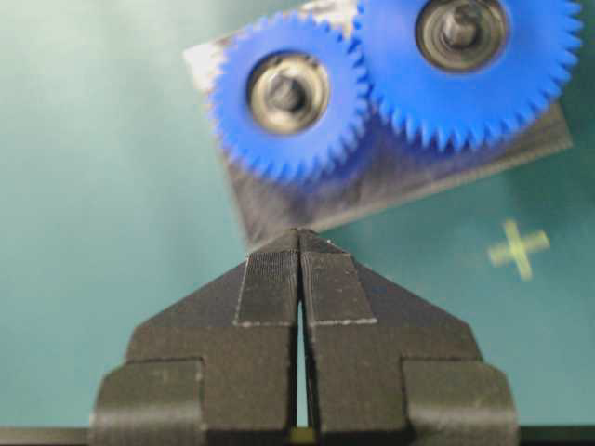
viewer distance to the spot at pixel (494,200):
28.1 centimetres
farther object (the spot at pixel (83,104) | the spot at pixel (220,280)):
The spot at pixel (83,104)
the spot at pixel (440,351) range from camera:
8.2 centimetres
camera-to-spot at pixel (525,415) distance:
27.0 centimetres
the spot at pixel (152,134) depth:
32.0 centimetres
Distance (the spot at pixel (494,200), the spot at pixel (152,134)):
17.7 centimetres
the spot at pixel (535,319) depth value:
27.4 centimetres
